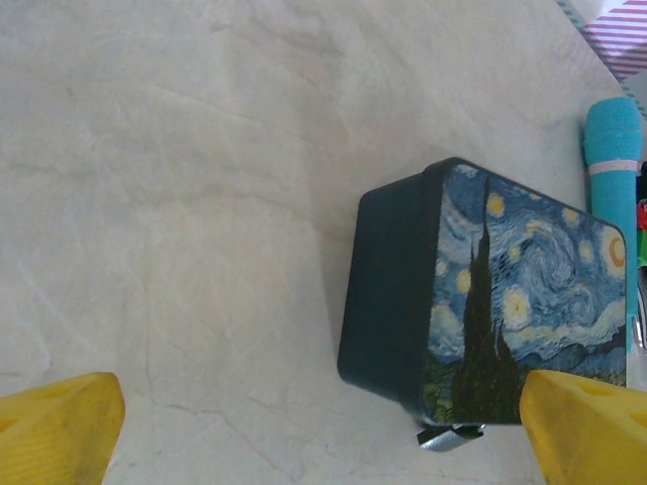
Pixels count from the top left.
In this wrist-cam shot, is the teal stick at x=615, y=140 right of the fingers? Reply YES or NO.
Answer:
YES
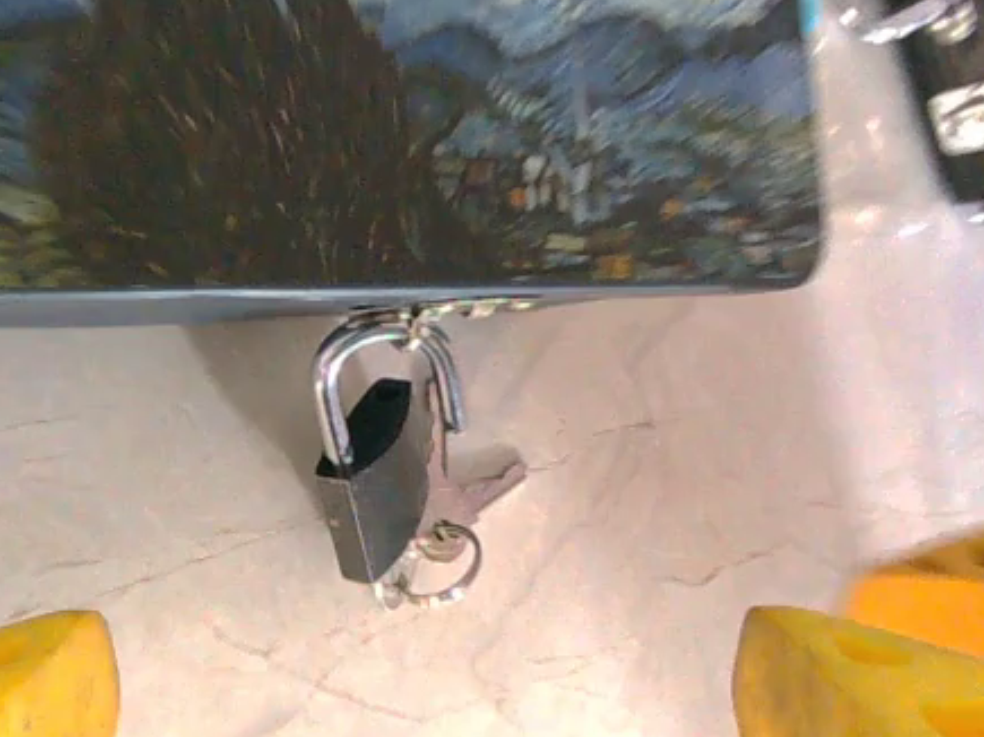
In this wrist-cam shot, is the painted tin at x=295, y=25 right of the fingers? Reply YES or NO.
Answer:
NO
